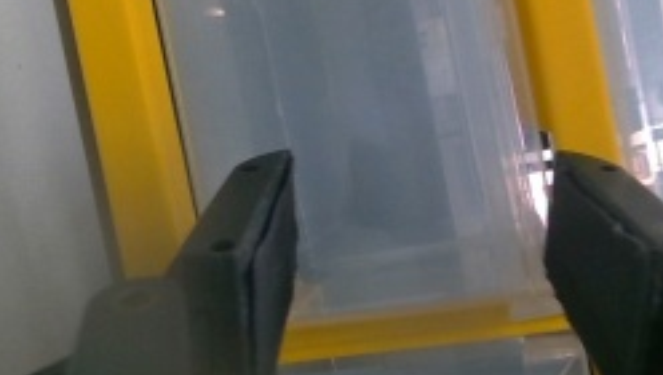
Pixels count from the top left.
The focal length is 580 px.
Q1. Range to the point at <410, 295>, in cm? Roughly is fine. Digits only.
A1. 13

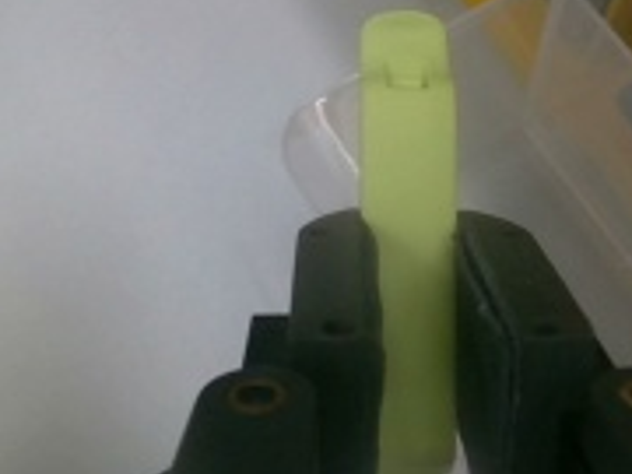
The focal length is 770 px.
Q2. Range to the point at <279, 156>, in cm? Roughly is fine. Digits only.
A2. 28

